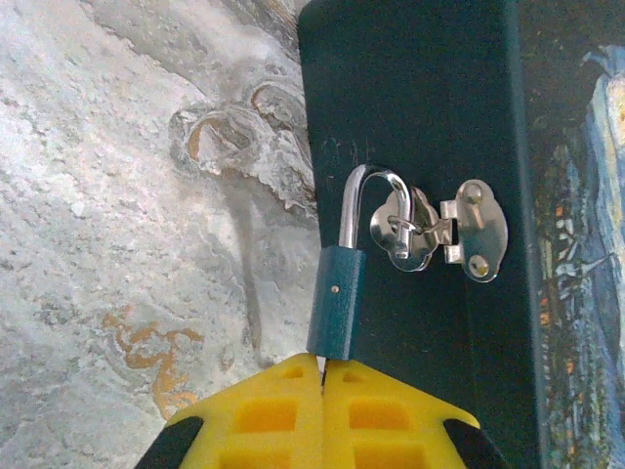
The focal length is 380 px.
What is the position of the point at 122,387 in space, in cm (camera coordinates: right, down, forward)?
(-5.2, 4.1, 10.1)

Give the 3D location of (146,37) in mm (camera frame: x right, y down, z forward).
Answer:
(-48, -55, 106)

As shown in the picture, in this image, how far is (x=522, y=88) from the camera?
0.247 feet

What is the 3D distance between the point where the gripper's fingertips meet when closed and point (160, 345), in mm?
47

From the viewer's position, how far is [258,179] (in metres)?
0.12

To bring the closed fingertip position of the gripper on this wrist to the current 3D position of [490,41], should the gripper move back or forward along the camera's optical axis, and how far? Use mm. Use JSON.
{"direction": "back", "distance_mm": 17}

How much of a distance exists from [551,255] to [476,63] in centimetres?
4.4

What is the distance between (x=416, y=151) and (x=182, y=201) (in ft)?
0.22

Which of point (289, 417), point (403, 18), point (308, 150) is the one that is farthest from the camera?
point (308, 150)

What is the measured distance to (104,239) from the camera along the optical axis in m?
0.10

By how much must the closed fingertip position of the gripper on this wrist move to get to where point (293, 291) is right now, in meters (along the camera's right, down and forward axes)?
(-0.010, -0.016, 0.040)

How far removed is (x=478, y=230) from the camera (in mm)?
85

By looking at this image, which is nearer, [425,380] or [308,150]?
[425,380]

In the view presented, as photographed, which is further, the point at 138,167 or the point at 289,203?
the point at 289,203

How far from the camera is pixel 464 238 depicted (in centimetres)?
8.8

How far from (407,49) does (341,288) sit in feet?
0.20

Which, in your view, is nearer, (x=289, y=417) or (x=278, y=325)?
(x=289, y=417)

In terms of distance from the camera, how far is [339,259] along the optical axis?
0.290 ft

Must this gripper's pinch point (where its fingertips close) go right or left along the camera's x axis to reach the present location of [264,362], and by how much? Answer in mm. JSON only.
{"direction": "left", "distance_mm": 19}

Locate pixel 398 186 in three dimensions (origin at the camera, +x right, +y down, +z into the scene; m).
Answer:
(0.021, -0.012, 0.097)

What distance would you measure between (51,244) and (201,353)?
0.162 ft

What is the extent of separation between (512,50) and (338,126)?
0.188 ft

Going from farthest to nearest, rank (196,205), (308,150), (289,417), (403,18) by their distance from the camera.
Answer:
(308,150), (196,205), (403,18), (289,417)

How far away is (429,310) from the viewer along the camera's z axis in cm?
10.4

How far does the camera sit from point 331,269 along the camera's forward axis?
0.09m

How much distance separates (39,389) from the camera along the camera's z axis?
0.09 metres

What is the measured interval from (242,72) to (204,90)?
0.01 meters
